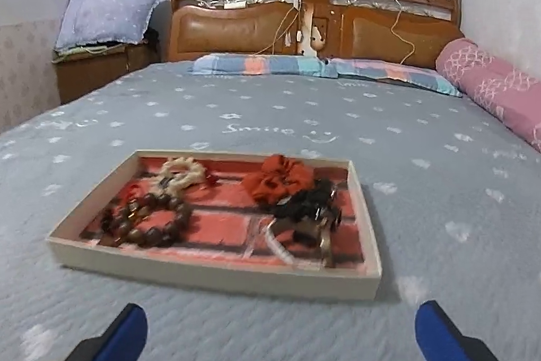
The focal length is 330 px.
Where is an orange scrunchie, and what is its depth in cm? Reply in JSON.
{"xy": [282, 177], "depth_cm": 41.5}
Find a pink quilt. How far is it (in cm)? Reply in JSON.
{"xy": [500, 83], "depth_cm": 103.9}
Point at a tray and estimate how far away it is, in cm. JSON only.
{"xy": [203, 263], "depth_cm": 26.7}
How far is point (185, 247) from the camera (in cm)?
33.1
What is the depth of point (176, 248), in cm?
32.8
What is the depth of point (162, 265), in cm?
26.9
